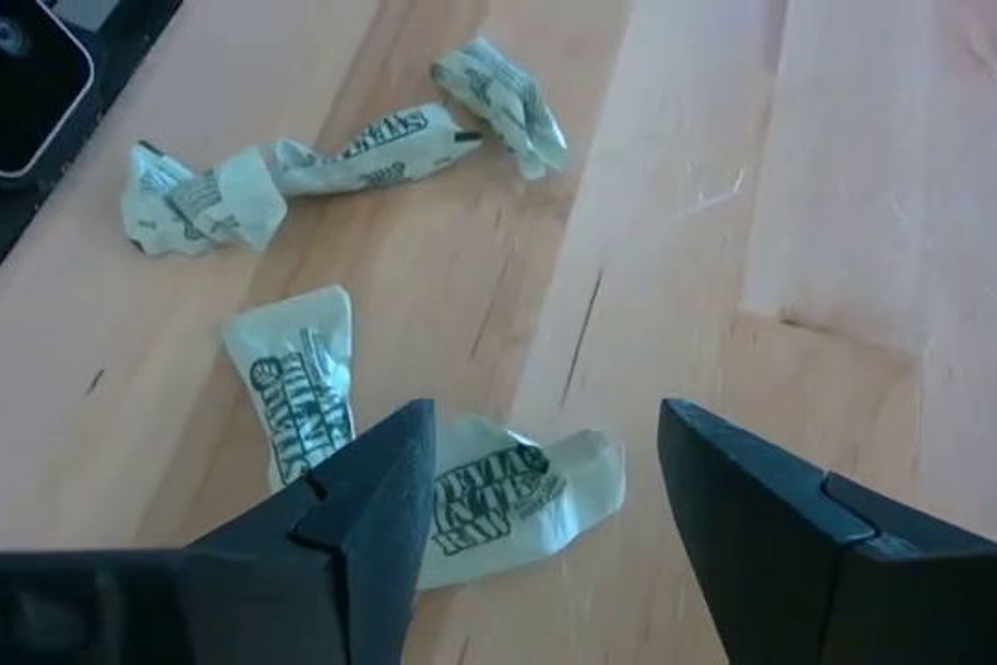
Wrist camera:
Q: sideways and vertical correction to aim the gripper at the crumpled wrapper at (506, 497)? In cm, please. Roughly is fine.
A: 1cm left, then 2cm down.
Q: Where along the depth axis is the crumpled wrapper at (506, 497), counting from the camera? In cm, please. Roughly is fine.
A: 12cm.
